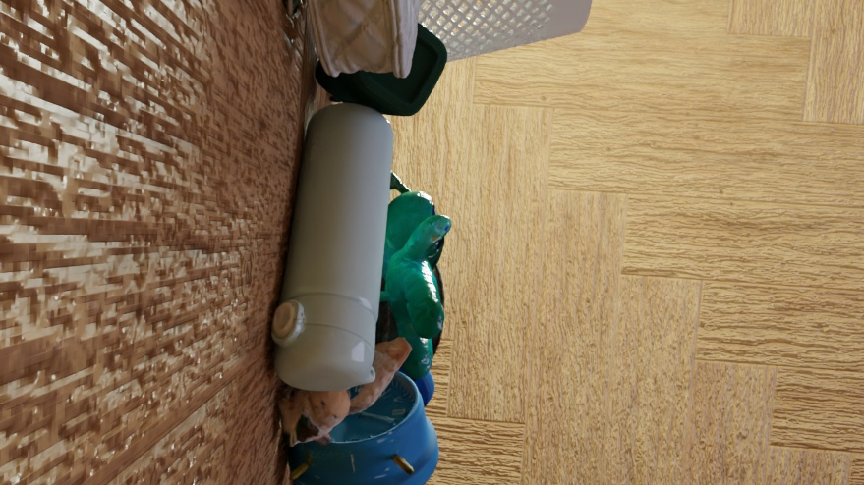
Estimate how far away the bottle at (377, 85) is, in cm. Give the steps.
Opposite edges: (329, 97), (447, 55)
Actual span across the view ≈ 9.4 cm
Span in pixels = sqrt((447 - 329)^2 + (97 - 55)^2) = 125 px
Focal length ≈ 900 px
Depth = focal length * actual span / span in pixels = 900 * 9.4 / 125 = 67.7 cm
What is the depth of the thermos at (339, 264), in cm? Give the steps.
Opposite edges: (345, 103), (319, 392)
Actual span across the view ≈ 19.7 cm
Span in pixels = sqrt((345 - 319)^2 + (392 - 103)^2) = 290 px
Depth = focal length * actual span / span in pixels = 900 * 19.7 / 290 = 61.1 cm
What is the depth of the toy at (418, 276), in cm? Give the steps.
Opposite edges: (420, 191), (408, 376)
Actual span across the view ≈ 14.7 cm
Span in pixels = sqrt((420 - 408)^2 + (376 - 191)^2) = 185 px
Depth = focal length * actual span / span in pixels = 900 * 14.7 / 185 = 71.5 cm
